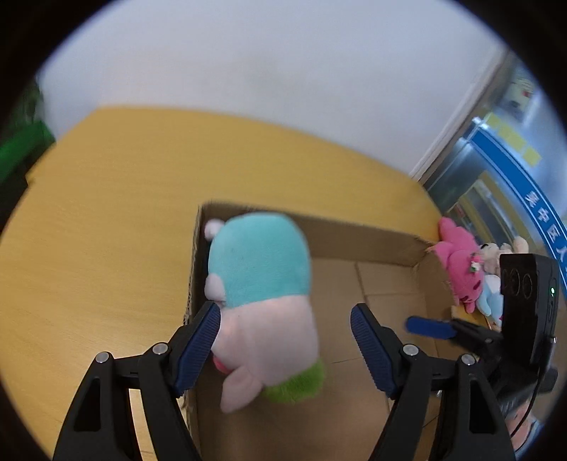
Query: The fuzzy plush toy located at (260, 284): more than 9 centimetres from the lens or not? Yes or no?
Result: yes
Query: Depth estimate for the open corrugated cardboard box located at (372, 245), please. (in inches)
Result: 13.9 inches
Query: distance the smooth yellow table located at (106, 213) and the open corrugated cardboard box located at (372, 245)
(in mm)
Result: 441 millimetres
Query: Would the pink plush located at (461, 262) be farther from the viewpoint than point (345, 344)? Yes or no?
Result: yes
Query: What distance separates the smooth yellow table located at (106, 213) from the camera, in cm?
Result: 25.7 centimetres
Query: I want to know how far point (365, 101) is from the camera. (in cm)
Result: 60.3 centimetres
